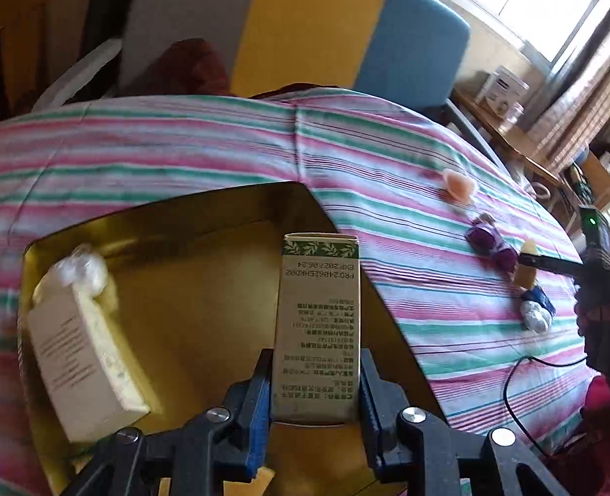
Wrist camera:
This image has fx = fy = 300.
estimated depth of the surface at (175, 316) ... 233mm
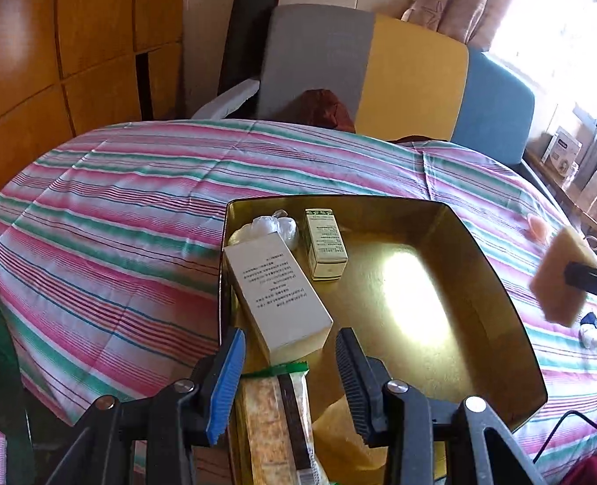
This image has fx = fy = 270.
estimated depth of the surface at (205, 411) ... 65mm
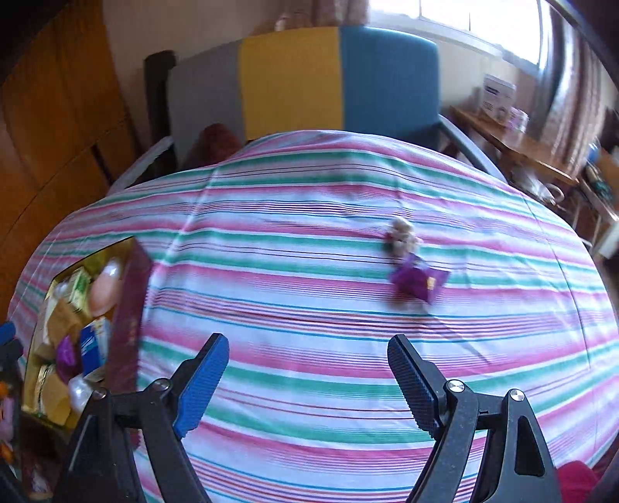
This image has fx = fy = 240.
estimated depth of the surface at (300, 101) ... 702mm
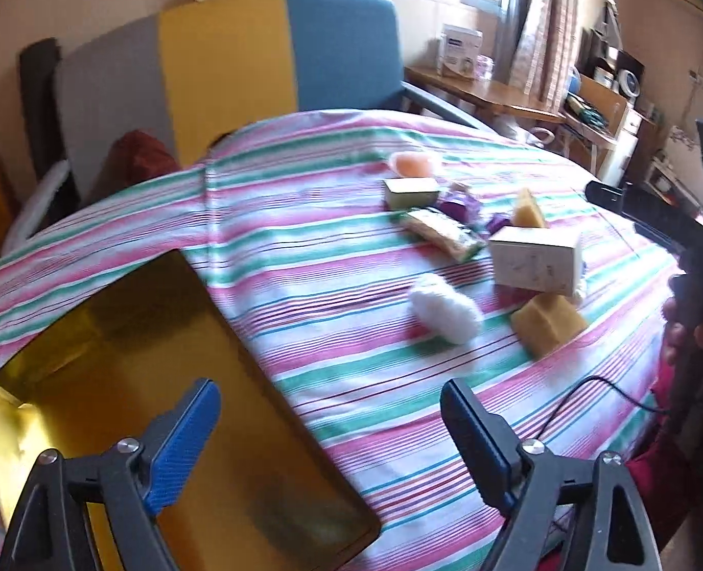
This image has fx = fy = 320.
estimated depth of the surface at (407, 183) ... 392mm
